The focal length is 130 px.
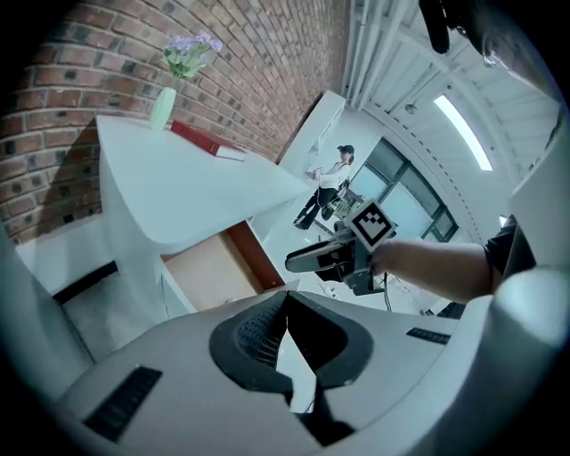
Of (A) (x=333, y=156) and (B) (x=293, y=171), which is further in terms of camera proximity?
(A) (x=333, y=156)

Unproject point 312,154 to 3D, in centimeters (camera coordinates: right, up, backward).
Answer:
(48.6, 125.7, -219.0)

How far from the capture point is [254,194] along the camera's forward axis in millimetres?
288

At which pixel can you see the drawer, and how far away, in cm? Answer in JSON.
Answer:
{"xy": [209, 266], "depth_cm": 36.1}

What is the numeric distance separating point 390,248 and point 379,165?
362.7 cm

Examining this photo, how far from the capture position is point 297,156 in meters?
1.674

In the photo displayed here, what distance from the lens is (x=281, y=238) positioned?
1886 mm

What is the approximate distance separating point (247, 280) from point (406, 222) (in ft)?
13.655

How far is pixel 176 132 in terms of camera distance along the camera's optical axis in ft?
1.094

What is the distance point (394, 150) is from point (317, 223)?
8.892ft

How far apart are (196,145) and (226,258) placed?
1.257ft

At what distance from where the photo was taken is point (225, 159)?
0.379 metres

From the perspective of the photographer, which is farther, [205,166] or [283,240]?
[283,240]

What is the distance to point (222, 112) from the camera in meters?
0.606

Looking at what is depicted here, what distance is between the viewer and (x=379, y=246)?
0.202 metres

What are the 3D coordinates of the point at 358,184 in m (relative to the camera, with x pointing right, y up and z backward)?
(1.828, 1.006, -3.008)

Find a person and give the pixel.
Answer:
(331,183)

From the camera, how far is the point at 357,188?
303.7 cm

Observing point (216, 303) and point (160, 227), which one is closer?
point (160, 227)
